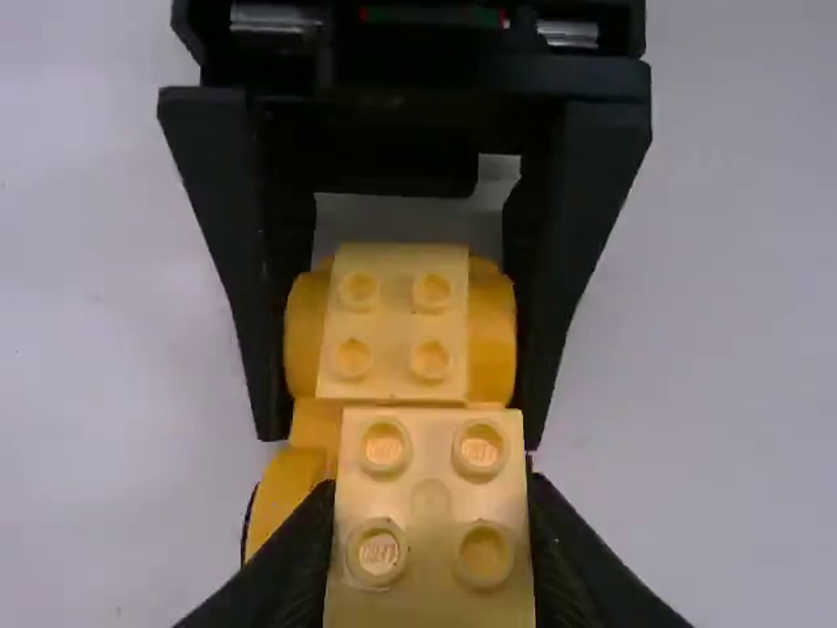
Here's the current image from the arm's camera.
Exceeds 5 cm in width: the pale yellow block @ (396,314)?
no
